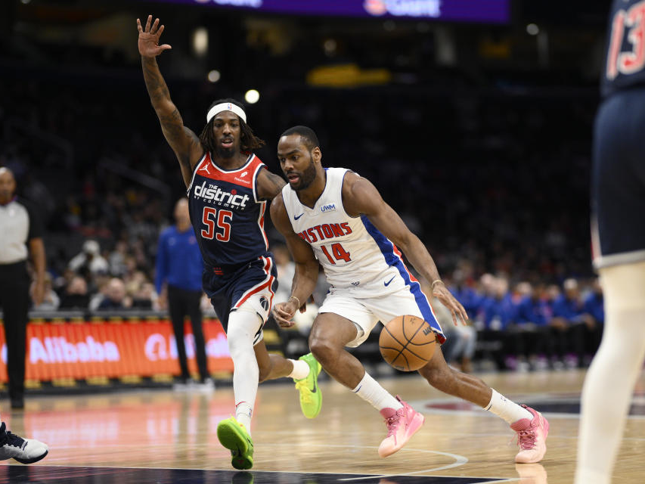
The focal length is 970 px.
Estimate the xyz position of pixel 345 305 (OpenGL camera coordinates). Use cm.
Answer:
(15, -40, -608)

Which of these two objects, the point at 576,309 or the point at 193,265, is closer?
the point at 193,265

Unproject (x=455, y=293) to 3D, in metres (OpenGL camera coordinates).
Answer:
(2.69, -1.05, -19.53)

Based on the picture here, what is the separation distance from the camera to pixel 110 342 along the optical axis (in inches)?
526

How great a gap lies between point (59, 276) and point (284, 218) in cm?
1343

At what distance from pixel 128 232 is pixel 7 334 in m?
11.0

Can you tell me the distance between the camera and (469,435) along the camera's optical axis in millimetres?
7072

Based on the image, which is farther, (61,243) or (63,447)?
(61,243)

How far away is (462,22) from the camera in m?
25.7

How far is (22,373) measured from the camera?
1035cm

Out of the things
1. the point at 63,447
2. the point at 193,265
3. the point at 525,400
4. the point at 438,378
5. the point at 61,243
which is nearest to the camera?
the point at 438,378

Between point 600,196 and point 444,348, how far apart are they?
1455 centimetres

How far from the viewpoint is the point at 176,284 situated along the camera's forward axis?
12.7 m

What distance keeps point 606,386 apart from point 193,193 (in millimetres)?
3557

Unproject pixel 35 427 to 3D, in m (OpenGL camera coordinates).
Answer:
(-2.44, -1.58, -8.22)

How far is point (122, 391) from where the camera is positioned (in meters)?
13.5

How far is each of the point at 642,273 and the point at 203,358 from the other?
33.4 ft

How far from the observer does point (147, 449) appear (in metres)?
6.50

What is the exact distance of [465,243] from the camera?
94.0ft

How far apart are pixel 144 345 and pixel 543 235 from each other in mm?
19709

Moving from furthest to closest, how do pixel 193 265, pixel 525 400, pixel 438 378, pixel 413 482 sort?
pixel 193 265 → pixel 525 400 → pixel 438 378 → pixel 413 482

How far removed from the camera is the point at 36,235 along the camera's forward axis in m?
10.2

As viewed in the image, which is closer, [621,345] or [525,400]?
[621,345]
